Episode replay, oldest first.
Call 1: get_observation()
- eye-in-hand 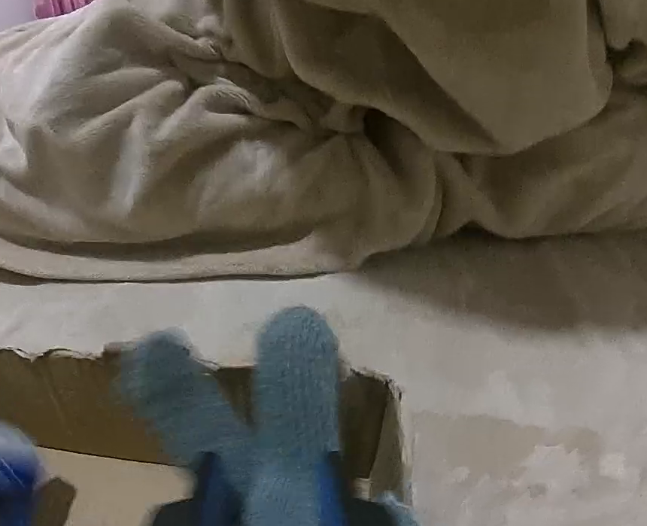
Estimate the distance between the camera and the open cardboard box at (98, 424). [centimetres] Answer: 18.1 centimeters
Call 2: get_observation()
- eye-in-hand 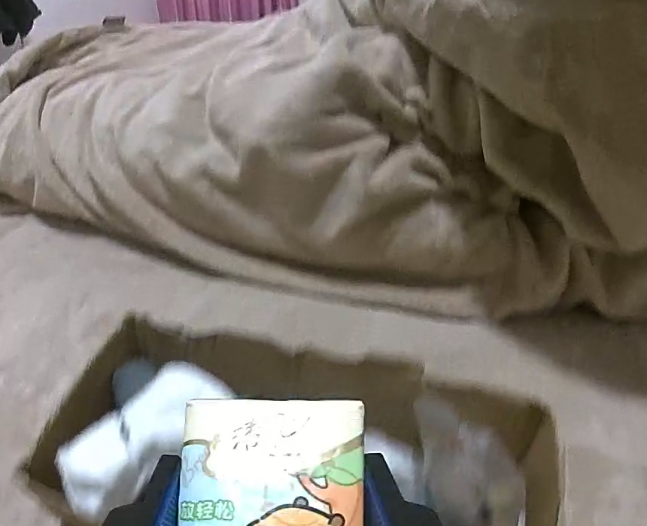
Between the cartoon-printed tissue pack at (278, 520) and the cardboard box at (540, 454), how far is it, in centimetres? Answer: 18.1 centimeters
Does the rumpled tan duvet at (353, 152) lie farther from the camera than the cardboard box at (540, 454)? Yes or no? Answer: yes
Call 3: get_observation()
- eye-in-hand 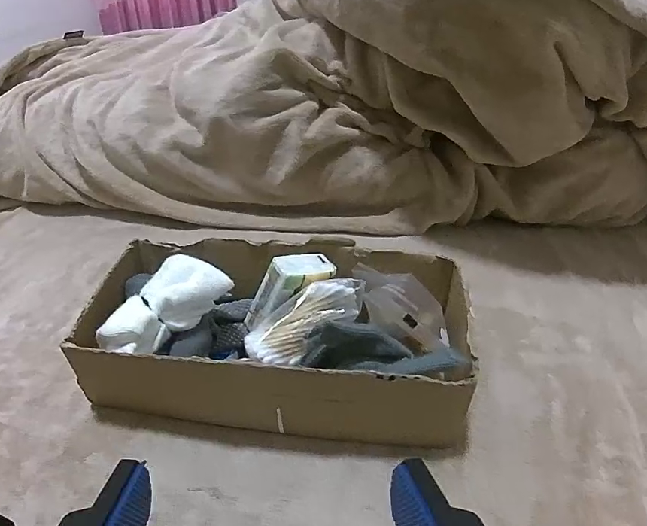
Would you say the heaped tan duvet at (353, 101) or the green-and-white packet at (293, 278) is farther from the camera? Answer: the heaped tan duvet
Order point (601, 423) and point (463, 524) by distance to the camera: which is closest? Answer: point (463, 524)
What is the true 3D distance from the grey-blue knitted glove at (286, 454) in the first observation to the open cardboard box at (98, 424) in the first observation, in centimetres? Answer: 10.8 centimeters
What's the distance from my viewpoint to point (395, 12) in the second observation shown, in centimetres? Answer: 38.0 centimeters
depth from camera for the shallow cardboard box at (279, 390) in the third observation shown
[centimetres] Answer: 25.2 centimeters
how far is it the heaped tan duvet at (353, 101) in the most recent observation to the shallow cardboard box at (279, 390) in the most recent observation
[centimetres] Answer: 35.6 centimeters
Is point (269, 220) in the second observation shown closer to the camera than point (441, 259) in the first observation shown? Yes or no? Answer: no
